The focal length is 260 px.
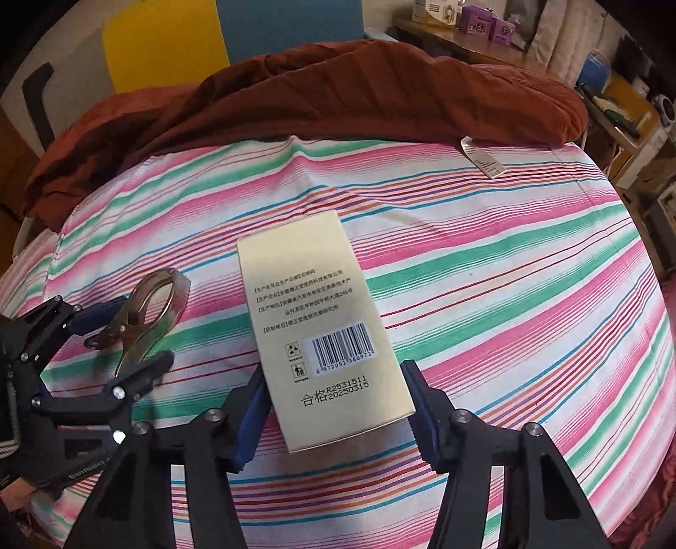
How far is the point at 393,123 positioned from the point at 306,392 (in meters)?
0.233

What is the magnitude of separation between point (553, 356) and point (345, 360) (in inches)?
6.08

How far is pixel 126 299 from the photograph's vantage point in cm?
16.3

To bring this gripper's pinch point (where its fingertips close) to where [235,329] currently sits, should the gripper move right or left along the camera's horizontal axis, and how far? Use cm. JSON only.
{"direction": "left", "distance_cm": 6.5}

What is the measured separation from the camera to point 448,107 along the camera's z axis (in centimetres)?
18.2

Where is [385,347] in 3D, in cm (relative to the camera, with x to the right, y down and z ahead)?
(1.7, 2.0, 8.9)

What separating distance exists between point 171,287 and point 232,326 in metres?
0.062

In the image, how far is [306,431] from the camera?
0.080m

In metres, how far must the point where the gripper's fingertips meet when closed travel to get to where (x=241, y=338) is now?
0.064

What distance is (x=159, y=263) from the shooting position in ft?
0.582

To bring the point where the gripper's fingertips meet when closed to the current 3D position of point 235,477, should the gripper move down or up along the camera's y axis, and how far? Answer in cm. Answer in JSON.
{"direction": "down", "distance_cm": 7.6}

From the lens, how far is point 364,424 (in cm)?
8.0

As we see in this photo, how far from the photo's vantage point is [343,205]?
184 mm

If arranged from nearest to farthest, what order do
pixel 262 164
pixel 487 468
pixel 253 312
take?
pixel 487 468, pixel 253 312, pixel 262 164

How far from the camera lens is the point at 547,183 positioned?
19.0 cm

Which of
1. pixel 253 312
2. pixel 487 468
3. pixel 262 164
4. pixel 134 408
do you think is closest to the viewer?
pixel 487 468

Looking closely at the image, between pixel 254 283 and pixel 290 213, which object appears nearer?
pixel 254 283

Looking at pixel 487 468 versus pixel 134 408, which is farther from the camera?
pixel 134 408

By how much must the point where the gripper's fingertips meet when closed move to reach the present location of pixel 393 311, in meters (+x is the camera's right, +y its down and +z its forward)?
(0.033, -0.025, 0.021)

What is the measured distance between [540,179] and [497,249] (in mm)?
135

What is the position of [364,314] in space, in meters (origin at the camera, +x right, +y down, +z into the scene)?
(0.010, 0.008, 0.094)

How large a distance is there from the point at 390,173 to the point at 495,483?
24.0 cm

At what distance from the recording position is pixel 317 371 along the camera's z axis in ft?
0.286

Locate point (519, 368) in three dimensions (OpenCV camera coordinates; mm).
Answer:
(116, 49, 130)

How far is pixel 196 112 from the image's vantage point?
0.222m

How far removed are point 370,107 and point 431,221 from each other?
12.4 centimetres

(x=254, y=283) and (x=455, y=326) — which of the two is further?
(x=455, y=326)
